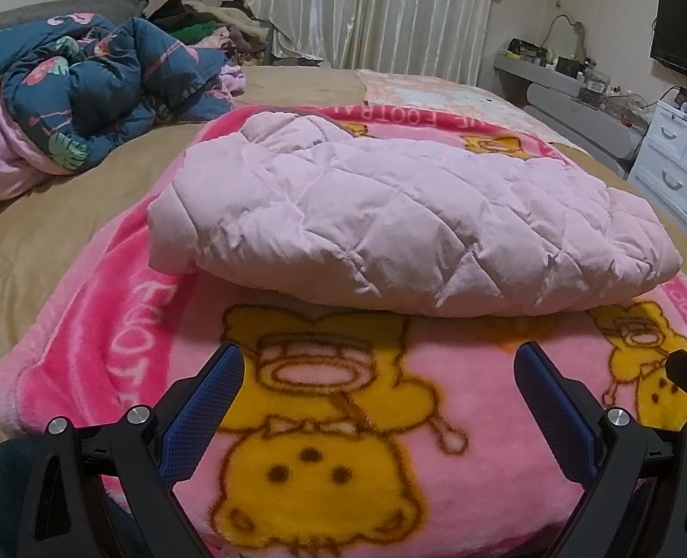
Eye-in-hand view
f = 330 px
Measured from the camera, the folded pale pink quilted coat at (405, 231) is 23.9 centimetres away.
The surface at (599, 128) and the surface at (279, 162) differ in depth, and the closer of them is the surface at (279, 162).
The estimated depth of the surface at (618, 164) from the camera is 122.1 centimetres.
